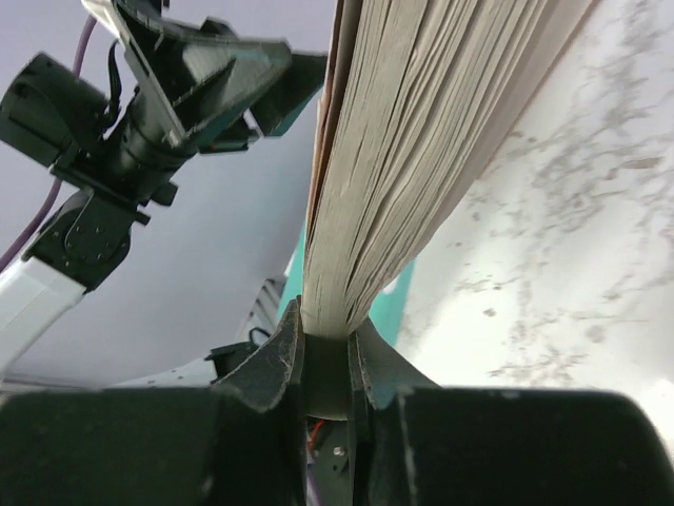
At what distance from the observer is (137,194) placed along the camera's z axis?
342 millimetres

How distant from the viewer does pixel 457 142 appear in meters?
0.079

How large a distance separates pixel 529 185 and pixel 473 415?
1.315 feet

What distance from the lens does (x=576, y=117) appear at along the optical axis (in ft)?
1.204

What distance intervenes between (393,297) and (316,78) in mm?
290

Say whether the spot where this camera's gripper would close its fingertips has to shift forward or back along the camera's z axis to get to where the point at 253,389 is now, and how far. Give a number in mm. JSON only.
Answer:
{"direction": "back", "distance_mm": 74}

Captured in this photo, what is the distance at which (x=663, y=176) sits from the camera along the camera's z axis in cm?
29.6

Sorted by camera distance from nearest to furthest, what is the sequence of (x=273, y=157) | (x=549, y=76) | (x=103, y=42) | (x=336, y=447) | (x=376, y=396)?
1. (x=376, y=396)
2. (x=549, y=76)
3. (x=336, y=447)
4. (x=103, y=42)
5. (x=273, y=157)

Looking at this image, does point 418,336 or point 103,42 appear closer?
point 418,336

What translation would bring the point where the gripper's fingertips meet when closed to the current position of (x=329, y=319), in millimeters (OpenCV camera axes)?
(0, -3, -41)

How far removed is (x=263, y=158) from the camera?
0.718 m

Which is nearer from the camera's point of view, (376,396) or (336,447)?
(376,396)

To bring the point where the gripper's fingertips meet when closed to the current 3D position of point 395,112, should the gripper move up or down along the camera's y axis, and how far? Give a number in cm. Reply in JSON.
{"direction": "up", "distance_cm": 4.7}

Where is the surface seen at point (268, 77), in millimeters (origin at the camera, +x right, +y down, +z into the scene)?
(-38, -100, 232)

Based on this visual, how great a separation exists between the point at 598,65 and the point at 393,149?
39.0 cm

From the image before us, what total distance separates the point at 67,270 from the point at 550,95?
46.2 centimetres

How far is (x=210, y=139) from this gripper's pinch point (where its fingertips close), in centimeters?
16.6

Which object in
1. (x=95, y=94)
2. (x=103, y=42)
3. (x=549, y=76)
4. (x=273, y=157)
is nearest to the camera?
(x=95, y=94)

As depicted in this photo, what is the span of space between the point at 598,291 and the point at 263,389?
31.6 centimetres

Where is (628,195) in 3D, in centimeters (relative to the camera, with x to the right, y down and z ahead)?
(22.4, -4.5, 31.2)

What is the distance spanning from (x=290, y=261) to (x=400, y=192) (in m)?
0.728

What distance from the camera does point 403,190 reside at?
85 mm

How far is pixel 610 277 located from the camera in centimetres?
30.5

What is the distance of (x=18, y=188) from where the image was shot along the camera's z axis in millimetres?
585

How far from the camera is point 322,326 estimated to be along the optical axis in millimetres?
109

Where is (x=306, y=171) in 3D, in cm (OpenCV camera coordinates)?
(-5.2, -15.2, 75.9)

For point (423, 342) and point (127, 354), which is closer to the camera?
point (423, 342)
